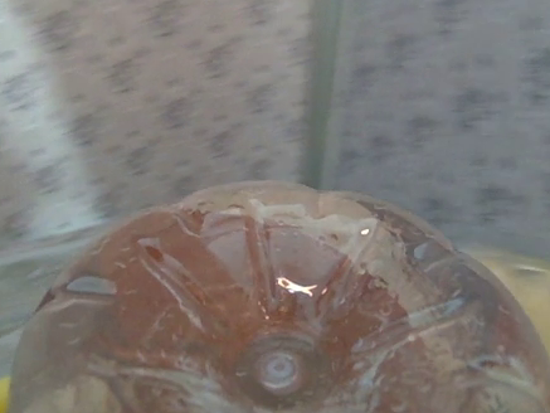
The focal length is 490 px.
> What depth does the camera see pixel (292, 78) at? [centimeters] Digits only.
66.0
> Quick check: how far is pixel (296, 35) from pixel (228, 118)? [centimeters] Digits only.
14.4
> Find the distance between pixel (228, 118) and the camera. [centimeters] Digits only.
66.8
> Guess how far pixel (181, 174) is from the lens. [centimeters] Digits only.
70.4
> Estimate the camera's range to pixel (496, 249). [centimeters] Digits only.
44.6
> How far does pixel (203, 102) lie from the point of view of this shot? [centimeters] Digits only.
63.6
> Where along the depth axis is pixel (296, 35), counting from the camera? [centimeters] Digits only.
61.8
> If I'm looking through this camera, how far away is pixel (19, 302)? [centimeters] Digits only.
61.4
